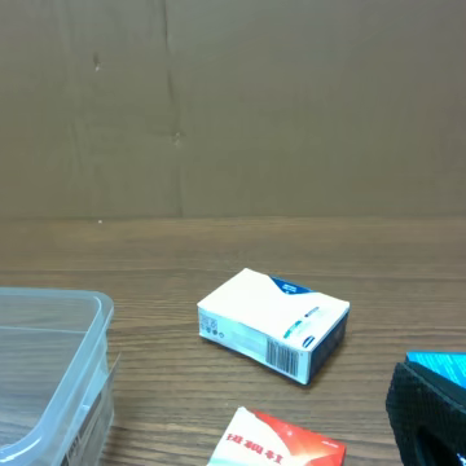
Q1. Not the length, the width: how wide is the white box at x=277, y=321?
(A) 14.6 inches (B) 9.8 inches (C) 6.6 inches (D) 4.4 inches
A1. (D)

Q2. Report the depth value at the white box at x=277, y=321.
(A) 52.6 inches (B) 26.6 inches (C) 13.5 inches
A2. (C)

